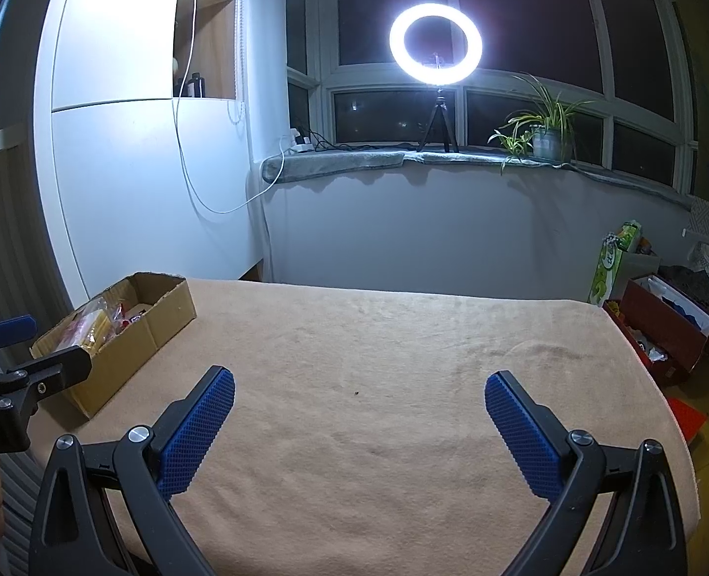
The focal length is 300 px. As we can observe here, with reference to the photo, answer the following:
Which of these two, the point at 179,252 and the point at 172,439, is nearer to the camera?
the point at 172,439

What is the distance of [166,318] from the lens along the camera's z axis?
0.367 meters

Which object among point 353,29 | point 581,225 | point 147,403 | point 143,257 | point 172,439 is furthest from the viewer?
point 353,29

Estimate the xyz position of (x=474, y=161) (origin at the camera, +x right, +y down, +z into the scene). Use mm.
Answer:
(322, -338, 720)

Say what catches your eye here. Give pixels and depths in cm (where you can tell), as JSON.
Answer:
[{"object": "green carton", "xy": [612, 263], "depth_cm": 66.7}, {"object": "red box", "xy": [661, 327]}]

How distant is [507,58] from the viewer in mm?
1074

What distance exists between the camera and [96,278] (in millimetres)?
384

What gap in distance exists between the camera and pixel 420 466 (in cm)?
21.4

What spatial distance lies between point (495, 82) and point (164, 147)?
1.477m

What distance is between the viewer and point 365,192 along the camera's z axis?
2.702ft

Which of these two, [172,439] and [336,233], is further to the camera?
[336,233]

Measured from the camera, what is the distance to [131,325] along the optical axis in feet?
0.993

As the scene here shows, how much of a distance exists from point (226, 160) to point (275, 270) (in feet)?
1.340

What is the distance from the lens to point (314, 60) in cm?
124.8

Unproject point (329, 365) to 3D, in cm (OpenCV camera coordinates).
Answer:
(-2.9, 8.8, 33.6)

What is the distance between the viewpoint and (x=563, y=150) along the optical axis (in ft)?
2.073

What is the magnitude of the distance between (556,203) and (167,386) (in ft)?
3.192

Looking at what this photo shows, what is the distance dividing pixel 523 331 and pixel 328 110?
4.881ft
